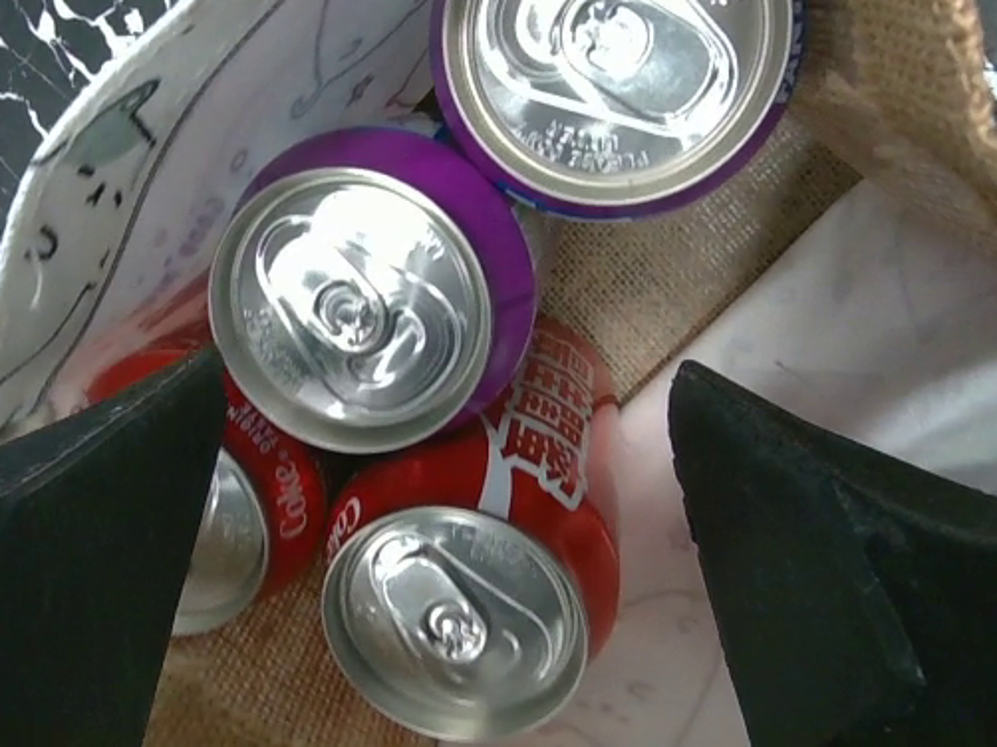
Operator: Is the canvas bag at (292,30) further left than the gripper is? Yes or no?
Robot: yes
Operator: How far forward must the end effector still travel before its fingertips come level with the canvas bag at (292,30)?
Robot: about 3.3 centimeters
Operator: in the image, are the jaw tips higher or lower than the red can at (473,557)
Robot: higher
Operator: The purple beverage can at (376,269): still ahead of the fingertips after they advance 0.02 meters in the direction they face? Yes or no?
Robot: no
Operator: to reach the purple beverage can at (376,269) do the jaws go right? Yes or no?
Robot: no
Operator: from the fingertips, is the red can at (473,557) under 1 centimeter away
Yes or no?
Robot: no
